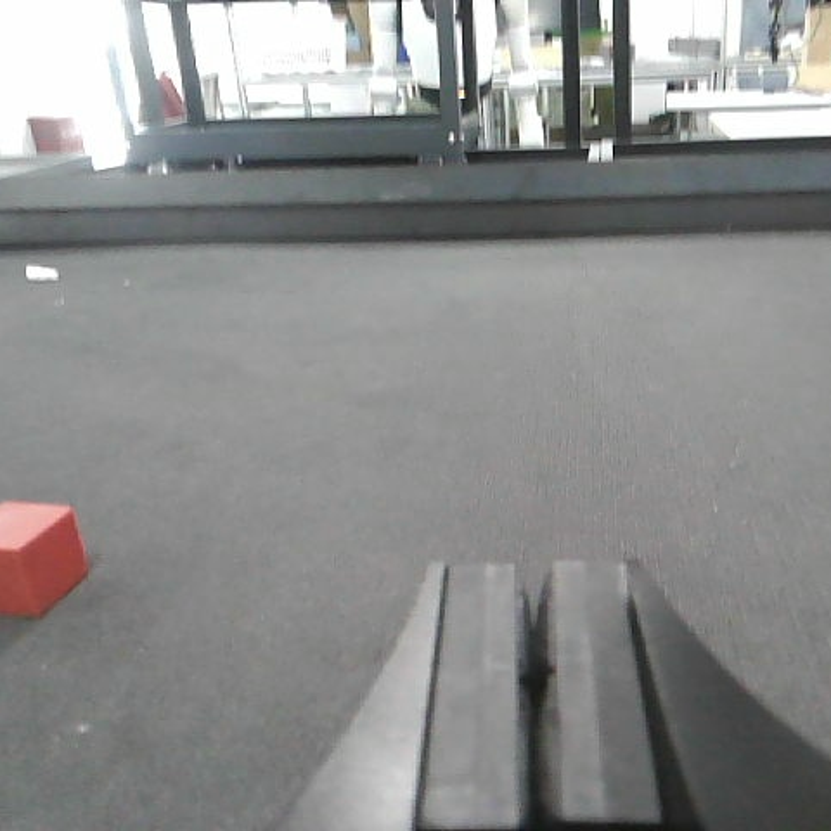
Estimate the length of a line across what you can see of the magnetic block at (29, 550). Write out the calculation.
True span ≈ 4.8 cm
Edge pixels: (29, 504), (29, 615)
Span in the image = 615 − 504 = 111 px
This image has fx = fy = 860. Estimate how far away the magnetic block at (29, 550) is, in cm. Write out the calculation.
Depth = focal length × true span ÷ span in the image = 860 × 4.8 ÷ 111 = 37.2 cm
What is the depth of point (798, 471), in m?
0.445
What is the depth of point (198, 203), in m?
0.989
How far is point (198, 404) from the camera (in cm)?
56.6
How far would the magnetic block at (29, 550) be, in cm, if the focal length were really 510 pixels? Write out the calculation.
Depth = focal length × true span ÷ span in the image = 510 × 4.8 ÷ 111 = 22.1 cm
